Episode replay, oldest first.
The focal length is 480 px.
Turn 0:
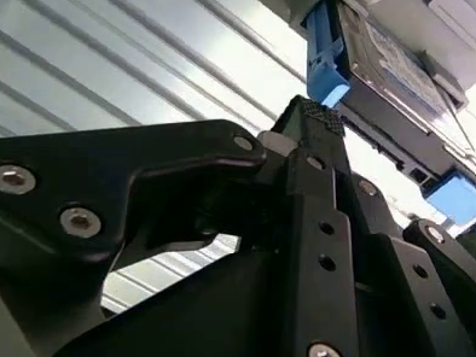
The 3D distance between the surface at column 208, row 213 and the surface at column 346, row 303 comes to 1.7 in.
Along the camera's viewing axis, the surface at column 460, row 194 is 8.3 in out.
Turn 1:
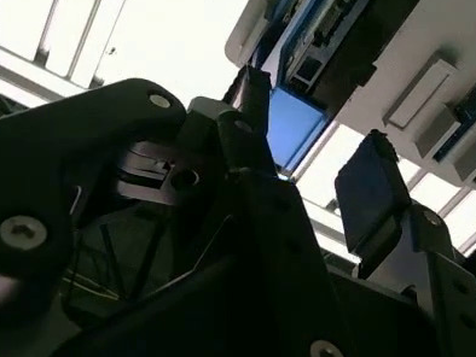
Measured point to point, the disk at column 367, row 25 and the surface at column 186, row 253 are 3.7 in apart.
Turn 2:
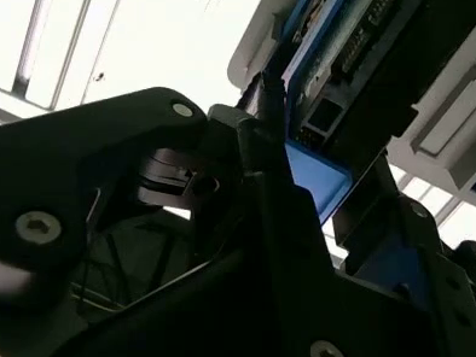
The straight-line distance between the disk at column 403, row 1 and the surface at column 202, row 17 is 7.0 in.
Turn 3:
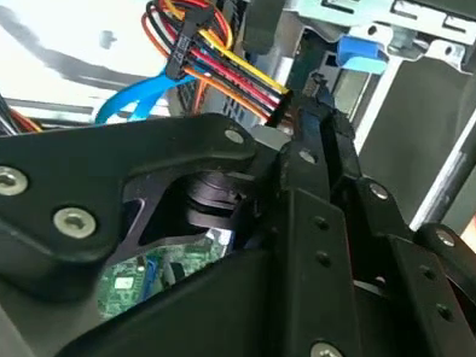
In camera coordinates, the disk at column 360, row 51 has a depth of 6.3 in.
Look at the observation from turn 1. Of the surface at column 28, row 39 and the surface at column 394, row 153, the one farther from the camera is the surface at column 28, row 39.
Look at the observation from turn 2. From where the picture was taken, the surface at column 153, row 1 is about 10.3 in away.
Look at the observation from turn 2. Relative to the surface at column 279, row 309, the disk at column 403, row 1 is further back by 1.4 in.
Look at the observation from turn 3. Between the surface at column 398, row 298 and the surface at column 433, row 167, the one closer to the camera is the surface at column 398, row 298.
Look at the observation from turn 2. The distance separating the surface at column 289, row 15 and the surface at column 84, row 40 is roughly 4.7 in.
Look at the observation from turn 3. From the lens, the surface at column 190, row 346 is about 2.6 in away.
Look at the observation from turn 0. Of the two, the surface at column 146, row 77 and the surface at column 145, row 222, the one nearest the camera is the surface at column 145, row 222.
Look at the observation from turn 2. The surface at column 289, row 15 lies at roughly 9.7 in from the camera.
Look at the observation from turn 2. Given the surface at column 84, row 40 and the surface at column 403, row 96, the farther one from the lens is the surface at column 84, row 40.
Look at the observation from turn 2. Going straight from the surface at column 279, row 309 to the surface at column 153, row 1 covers 9.1 in.
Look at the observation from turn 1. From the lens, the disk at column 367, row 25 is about 5.8 in away.
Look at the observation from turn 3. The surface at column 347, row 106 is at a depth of 7.1 in.
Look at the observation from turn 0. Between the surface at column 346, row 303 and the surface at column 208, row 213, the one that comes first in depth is the surface at column 346, row 303.
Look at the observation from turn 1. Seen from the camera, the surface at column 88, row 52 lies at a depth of 13.1 in.
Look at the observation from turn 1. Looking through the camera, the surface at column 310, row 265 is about 3.1 in away.
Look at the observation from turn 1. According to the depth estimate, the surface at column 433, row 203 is 14.6 in from the camera.
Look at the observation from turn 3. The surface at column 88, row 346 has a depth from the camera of 2.4 in.
